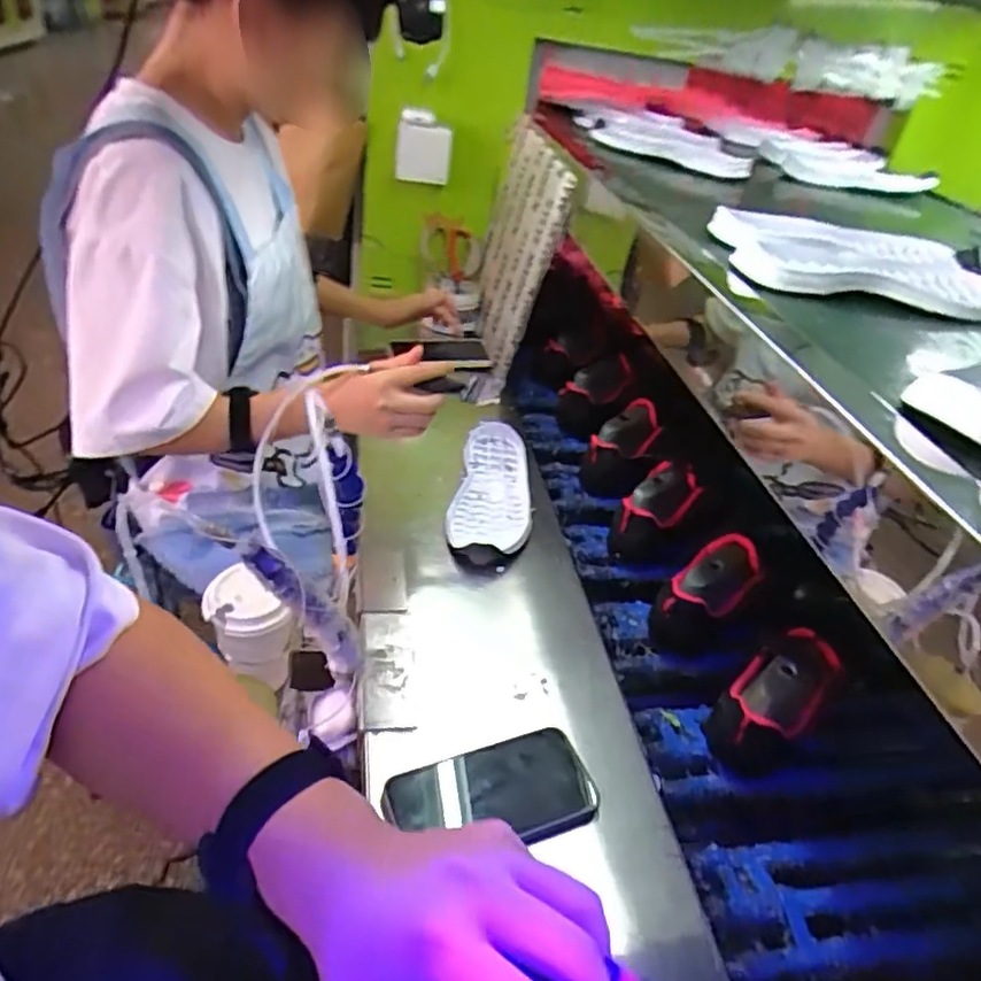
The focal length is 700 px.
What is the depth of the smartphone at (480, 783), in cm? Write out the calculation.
Edges: (389, 822), (581, 760)
True size parallel to the image plane ≈ 15.9 cm
Size in pixels = √((581 − 389)² + (822 − 760)²) = 202 px
Distance = focal length × true size / size in pixels = 700 × 15.9 / 202 = 55.1 cm
